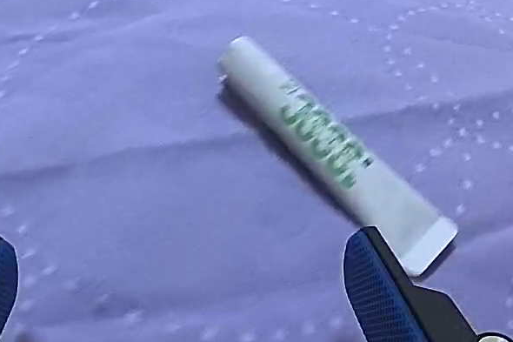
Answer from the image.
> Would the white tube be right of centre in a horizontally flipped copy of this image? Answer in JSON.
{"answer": "no"}
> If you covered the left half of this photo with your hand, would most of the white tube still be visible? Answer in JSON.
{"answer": "yes"}
